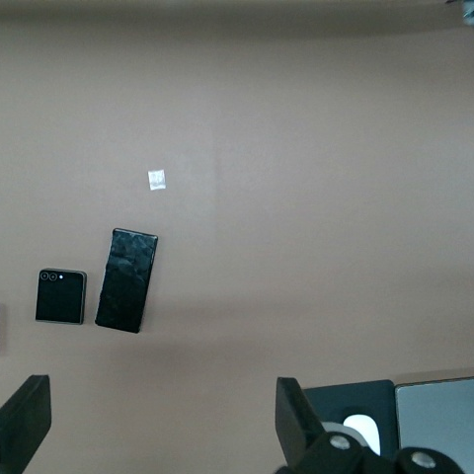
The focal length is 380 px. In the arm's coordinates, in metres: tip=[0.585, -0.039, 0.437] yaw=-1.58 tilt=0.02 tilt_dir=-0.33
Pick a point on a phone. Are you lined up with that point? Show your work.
Phone: pixel (131, 254)
Spot straight below the gripper: (180, 261)
Error right in the picture ≈ -0.076 m
Error up in the picture ≈ 0.013 m
Picture right, in the arm's axes = (cos(yaw), sin(yaw)) = (cos(-1.58), sin(-1.58)) = (-0.009, -1.000)
Picture up, in the arm's axes = (-sin(yaw), cos(yaw)) = (1.000, -0.009)
Move = error right * picture right + error up * picture up = -0.076 * (-0.009, -1.000) + 0.013 * (1.000, -0.009) = (0.014, 0.076) m
Goal = tip + move = (0.585, -0.039) + (0.014, 0.076) = (0.599, 0.037) m
Length of the move = sqrt(0.014^2 + 0.076^2) = 0.077 m
Lined up (within 0.02 m)? 0.077 >= 0.02, so no
